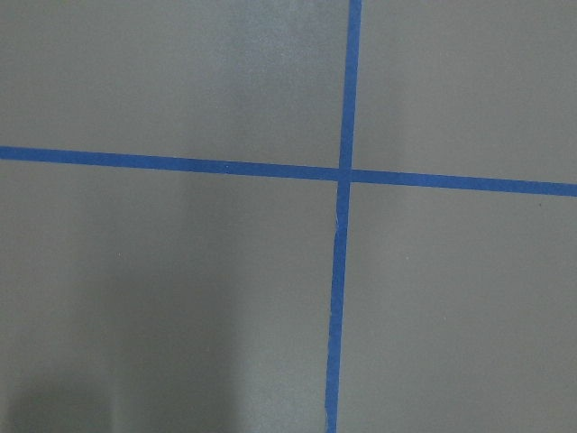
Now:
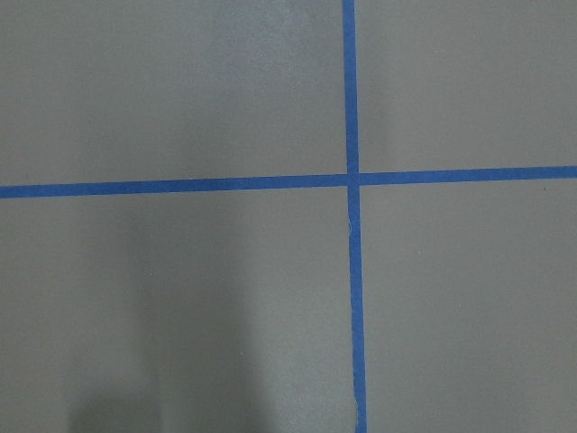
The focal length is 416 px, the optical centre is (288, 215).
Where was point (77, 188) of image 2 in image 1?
[53, 154]
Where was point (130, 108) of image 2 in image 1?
[119, 77]
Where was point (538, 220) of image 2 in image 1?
[532, 237]
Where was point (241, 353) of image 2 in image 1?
[207, 348]
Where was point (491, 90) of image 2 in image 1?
[493, 99]
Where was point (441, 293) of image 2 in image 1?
[426, 304]
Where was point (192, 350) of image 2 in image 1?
[155, 340]
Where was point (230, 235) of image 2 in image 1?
[209, 221]
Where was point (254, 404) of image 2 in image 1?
[216, 406]
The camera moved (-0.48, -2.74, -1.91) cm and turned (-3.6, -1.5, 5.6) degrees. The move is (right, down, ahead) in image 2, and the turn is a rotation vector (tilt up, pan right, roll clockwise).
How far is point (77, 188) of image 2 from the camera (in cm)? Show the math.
Same point in image 1: (53, 154)
Lens distortion: small
Without the rotation = (53, 154) rotated by (3.6, 1.5, -5.6) degrees = (59, 151)
Parallax in y = 151 - 188 = -37 px
Pixels from centre = 151 - 215 = -64 px
Depth = (focal length * move down - pixels from centre * move ahead) / parallax = (416 * (-2.74) - (-64) * (-1.91)) / (-37) = (-1139.84 - 122.24) / (-37) = -1262.08 / (-37) = 34.1 cm
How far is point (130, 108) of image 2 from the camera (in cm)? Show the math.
Same point in image 1: (119, 77)
Lens distortion: small
Without the rotation = (119, 77) rotated by (3.6, 1.5, -5.6) degrees = (114, 66)
Parallax in y = 66 - 108 = -42 px
Pixels from centre = 66 - 215 = -149 px
Depth = (focal length * move down - pixels from centre * move ahead) / parallax = (416 * (-2.74) - (-149) * (-1.91)) / (-42) = (-1139.84 - 284.59) / (-42) = -1424.43 / (-42) = 33.9 cm
